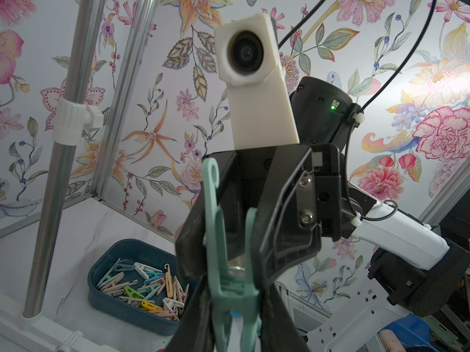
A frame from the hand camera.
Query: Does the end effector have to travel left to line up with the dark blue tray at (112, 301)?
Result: yes
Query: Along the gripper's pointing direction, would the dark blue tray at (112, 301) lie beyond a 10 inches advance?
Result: no
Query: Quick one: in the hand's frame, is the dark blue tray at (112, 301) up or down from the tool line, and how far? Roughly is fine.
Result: down by 12 inches
